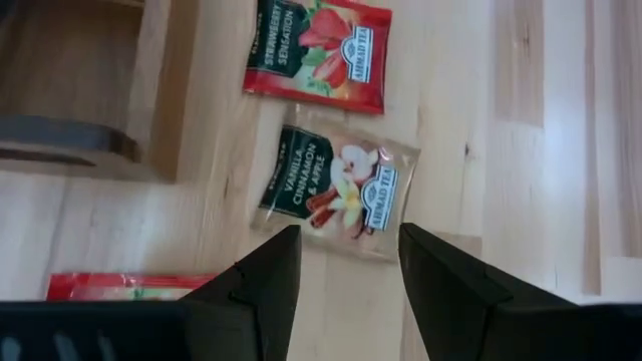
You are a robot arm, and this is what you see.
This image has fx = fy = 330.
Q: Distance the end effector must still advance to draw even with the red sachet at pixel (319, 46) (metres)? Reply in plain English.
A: The remaining forward travel before the fingers are even with the red sachet at pixel (319, 46) is 0.091 meters.
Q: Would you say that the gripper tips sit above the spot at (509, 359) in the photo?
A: Yes.
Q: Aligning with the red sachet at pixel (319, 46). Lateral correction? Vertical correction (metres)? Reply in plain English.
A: For the TCP to aim directly at the red sachet at pixel (319, 46), the required in-plane correction is 0.012 meters to the left and 0.065 meters up.
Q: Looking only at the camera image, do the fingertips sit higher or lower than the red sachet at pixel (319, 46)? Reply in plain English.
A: In the camera image, the fingertips appear lower than the red sachet at pixel (319, 46).
